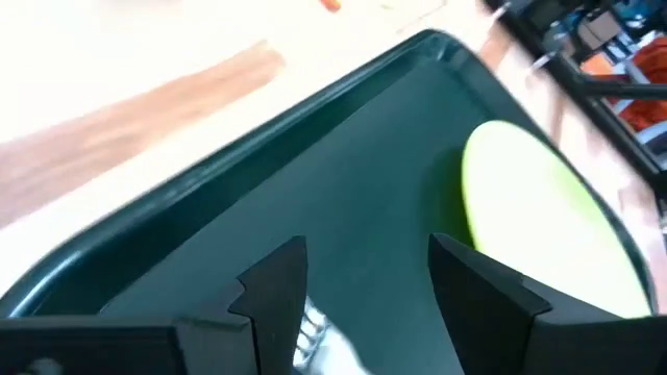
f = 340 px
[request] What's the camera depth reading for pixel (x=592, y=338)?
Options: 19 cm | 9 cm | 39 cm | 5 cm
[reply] 5 cm
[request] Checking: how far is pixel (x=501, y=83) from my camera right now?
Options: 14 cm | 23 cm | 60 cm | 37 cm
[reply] 37 cm
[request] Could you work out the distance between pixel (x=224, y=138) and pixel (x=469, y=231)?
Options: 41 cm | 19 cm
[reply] 19 cm
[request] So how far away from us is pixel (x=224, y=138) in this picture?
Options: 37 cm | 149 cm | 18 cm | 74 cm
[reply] 18 cm
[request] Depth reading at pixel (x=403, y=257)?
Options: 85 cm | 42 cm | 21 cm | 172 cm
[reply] 21 cm
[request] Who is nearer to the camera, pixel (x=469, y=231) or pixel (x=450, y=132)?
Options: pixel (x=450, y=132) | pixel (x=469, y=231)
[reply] pixel (x=469, y=231)
